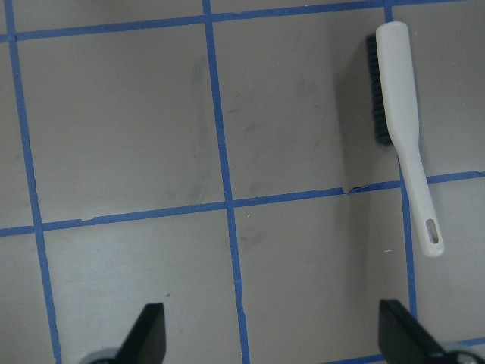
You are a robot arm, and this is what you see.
In the eye-in-hand camera, the up/down gap between the gripper's aim and the white brush handle at pixel (396,72) is 0.165 m up.
Relative to the gripper, the white brush handle at pixel (396,72) is on the right.
The range from the camera to the white brush handle at pixel (396,72) is 0.421 m.
